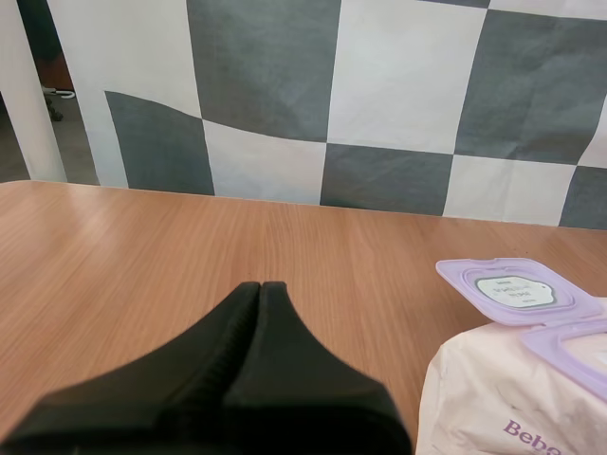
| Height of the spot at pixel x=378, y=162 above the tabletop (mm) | 59 |
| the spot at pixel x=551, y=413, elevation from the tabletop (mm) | 72 |
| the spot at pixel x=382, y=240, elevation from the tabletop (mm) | 0 |
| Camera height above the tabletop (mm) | 224 |
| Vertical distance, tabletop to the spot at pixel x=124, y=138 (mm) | 48 |
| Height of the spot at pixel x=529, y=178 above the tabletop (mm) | 56 |
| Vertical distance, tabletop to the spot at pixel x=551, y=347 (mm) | 77 |
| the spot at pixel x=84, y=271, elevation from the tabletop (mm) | 0 |
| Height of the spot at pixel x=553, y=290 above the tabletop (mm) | 65 |
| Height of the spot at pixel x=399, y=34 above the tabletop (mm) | 197 |
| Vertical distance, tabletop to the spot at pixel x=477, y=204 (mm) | 18 |
